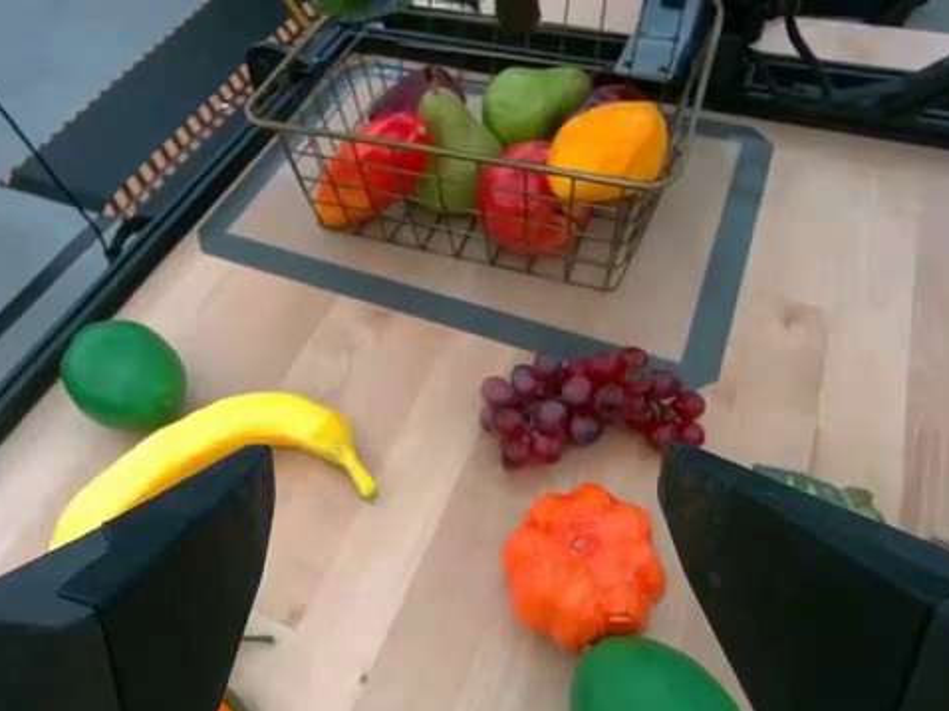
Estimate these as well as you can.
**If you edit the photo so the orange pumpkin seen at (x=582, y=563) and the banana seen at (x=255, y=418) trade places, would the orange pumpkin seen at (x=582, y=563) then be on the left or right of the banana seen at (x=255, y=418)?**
left

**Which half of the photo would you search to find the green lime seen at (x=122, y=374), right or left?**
left

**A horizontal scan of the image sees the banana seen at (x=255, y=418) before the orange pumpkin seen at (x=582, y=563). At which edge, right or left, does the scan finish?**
right

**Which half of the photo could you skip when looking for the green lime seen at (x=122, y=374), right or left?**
right

